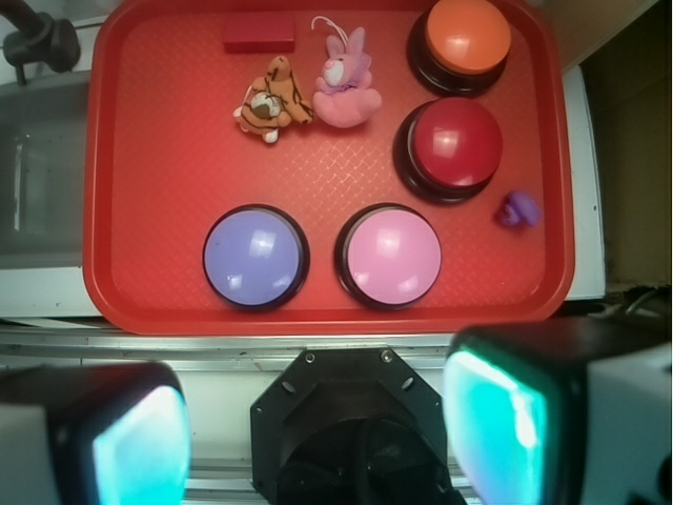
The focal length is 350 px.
1. Report the depth value at the red tray located at (116, 179).
A: 0.286 meters
B: 0.172 meters
A
2. please estimate depth for the purple button located at (256, 257)
A: 0.251 meters
B: 0.123 meters
C: 1.041 meters
D: 0.511 meters
A
3. Can you tell how far the red button located at (453, 146) is from the camera?
A: 0.128 meters
B: 0.032 meters
C: 0.257 meters
D: 0.063 meters
C
4. If I'm looking through this camera, how far away is the surface at (127, 345)?
A: 0.276 meters
B: 0.169 meters
C: 0.103 meters
D: 0.452 meters
A
